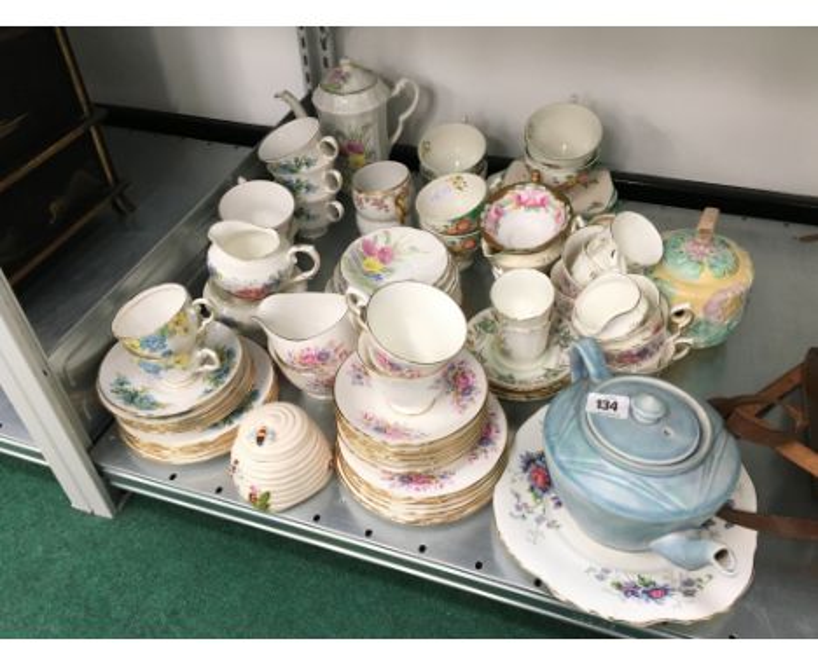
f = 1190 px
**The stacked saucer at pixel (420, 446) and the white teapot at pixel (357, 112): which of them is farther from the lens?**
white teapot

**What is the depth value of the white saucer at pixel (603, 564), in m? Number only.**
1.085

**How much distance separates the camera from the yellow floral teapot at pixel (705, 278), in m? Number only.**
1.239

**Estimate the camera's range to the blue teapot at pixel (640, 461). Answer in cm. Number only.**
99.7

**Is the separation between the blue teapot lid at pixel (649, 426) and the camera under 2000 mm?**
Yes

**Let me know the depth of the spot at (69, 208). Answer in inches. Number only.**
56.5

